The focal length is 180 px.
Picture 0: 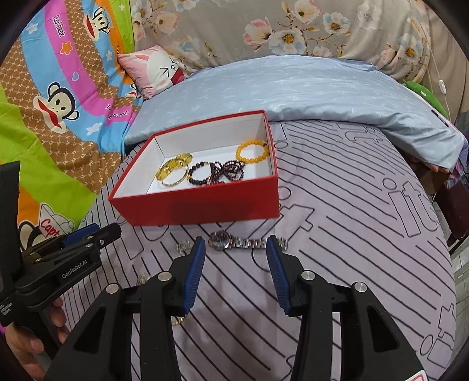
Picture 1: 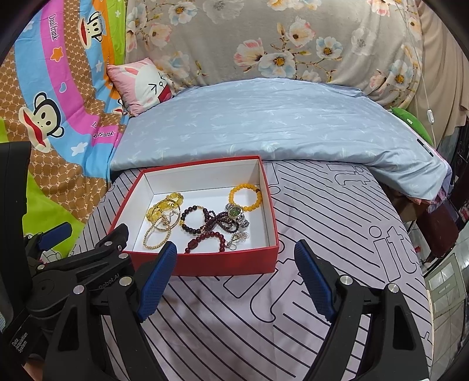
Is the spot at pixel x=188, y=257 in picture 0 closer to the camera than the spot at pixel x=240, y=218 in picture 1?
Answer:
yep
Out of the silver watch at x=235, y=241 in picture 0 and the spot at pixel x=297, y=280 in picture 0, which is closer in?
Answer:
spot at pixel x=297, y=280 in picture 0
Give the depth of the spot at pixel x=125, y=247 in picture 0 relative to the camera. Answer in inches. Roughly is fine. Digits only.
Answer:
9
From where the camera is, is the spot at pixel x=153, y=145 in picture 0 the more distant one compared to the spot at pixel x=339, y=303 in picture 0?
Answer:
yep
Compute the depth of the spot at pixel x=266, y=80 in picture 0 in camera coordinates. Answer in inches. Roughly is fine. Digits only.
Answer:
22
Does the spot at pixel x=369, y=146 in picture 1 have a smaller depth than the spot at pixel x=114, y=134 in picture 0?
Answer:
yep
